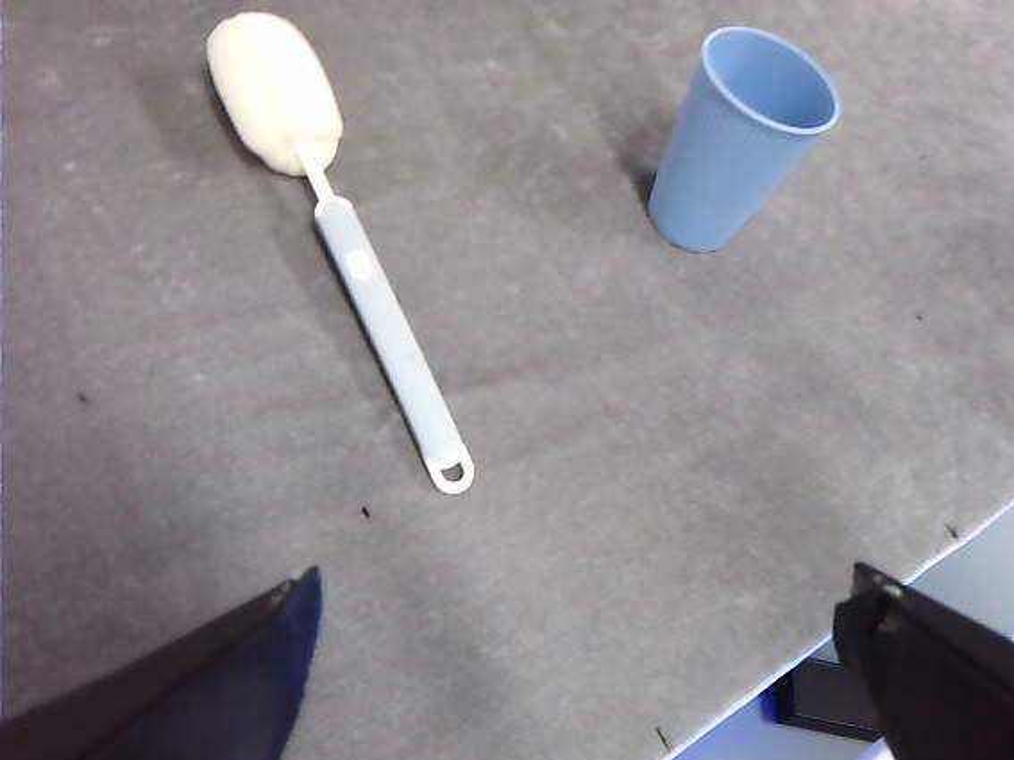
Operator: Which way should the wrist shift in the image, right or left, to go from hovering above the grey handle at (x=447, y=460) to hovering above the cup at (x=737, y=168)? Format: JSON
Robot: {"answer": "right"}
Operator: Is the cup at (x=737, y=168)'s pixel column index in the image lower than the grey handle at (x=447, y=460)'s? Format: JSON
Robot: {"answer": "no"}
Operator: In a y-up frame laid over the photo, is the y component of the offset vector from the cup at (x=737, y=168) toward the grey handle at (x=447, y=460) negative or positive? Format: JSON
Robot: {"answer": "negative"}
